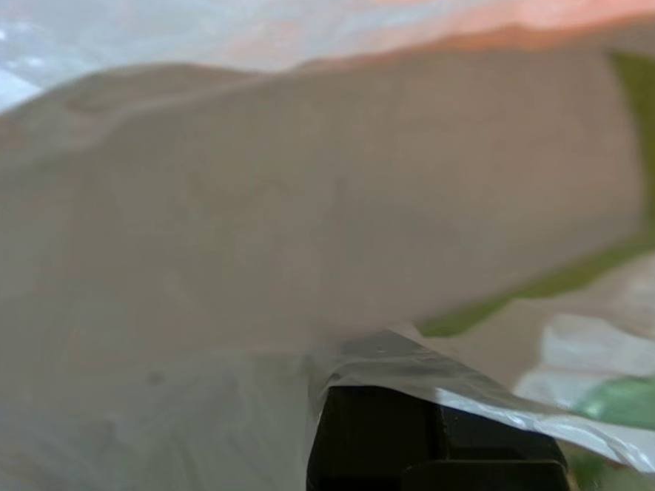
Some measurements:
1. What distance separates pixel <1, 283> from pixel <243, 224>?
1: 8.6 cm 2: 12.7 cm 3: 5.8 cm 4: 18.7 cm
1
2. Can you estimate how far pixel <396, 180> is from pixel <175, 109>?
1: 8.2 cm 2: 13.4 cm
1
3. If you stretched a string from pixel <102, 110> straight to pixel <457, 100>, how long would it be?
1: 6.6 cm 2: 12.2 cm
2
4. Please report the distance between the lens and pixel <1, 283>.
1: 68.9 cm 2: 34.5 cm 3: 17.3 cm
3
